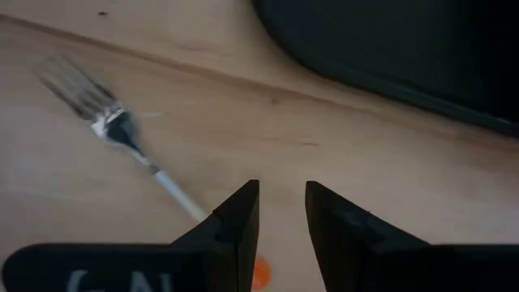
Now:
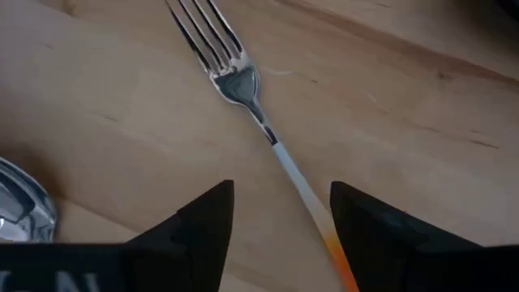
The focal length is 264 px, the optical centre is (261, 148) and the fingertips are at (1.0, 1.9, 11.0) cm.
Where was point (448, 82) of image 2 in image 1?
[278, 105]
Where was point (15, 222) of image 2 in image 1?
out of view
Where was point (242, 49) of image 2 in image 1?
[115, 100]
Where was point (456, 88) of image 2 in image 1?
[284, 108]
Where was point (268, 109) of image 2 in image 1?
[147, 145]
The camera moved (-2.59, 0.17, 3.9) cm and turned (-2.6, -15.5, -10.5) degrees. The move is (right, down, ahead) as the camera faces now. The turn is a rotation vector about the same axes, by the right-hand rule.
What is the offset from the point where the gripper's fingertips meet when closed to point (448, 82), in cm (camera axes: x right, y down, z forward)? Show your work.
In image 1: (278, 105)
Lens distortion: small
With the camera's turn undone = (278, 105) rotated by (2.6, 15.5, 10.5) degrees = (362, 101)
Disparity in x = 362 - 448 = -86 px
Pixels from centre = 362 - 261 = 101 px
Depth = (focal length * move right - pixels from centre * move ahead) / disparity = (264 * (-2.59) - 101 * 3.9) / (-86) = (-683.76 - 393.9) / (-86) = -1077.66 / (-86) = 12.5 cm
Right of the camera: about 9.0 cm
Down from the camera: about -3.2 cm
From the fingertips = (right, down, depth) - fingertips = (9.0, -3.2, 12.5) - (1.0, 1.9, 11.0) = (8.0, -5.1, 1.5) cm
Between the fingers? no
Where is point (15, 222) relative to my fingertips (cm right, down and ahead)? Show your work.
In image 1: out of view, so can't triangulate
Depth by eye: about 14.1 cm
Right of the camera: about -13.3 cm
Down from the camera: about 4.0 cm
From the fingertips = (right, down, depth) - fingertips = (-13.3, 4.0, 14.1) - (1.0, 1.9, 11.0) = (-14.3, 2.1, 3.1) cm
Between the fingers? no
